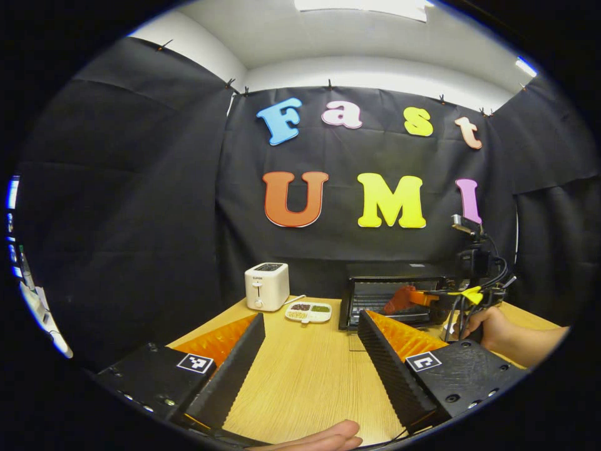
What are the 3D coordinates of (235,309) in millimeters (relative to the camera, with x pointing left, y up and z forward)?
(226, -322, 606)

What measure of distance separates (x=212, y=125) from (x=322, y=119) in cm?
56.1

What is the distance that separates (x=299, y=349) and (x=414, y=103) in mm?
1421

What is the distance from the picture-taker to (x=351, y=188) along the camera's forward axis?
880 mm

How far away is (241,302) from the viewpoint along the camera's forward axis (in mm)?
668

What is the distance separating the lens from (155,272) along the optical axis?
57.3 cm

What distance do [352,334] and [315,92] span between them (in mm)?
1309

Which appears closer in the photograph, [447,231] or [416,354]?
[416,354]

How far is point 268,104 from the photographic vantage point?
0.946 meters

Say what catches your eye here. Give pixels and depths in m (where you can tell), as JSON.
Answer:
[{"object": "white toaster", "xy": [267, 286], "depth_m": 0.613}, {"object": "oven", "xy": [365, 294]}]

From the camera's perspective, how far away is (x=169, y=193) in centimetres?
63.5

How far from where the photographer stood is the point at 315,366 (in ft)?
1.064

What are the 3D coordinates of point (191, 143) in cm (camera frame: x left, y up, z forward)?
(46.7, 39.5, 69.6)

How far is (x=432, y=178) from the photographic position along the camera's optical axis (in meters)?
0.812

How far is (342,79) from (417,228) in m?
1.100

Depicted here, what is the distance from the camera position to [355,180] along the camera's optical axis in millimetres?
882

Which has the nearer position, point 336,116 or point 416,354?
point 416,354
